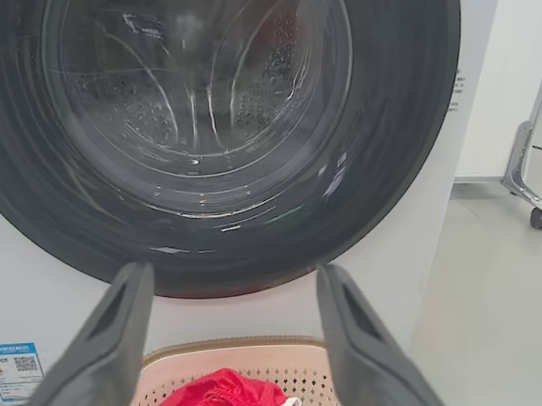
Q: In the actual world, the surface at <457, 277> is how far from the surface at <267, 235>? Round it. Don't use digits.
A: sixty-three centimetres
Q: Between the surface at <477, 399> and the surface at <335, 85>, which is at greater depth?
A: the surface at <477, 399>
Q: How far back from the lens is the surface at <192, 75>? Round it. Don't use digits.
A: forty-eight centimetres
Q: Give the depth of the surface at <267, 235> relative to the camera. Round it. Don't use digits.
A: forty-nine centimetres
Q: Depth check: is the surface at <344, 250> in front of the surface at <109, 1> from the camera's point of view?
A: no
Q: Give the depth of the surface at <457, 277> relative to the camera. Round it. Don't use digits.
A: ninety-seven centimetres
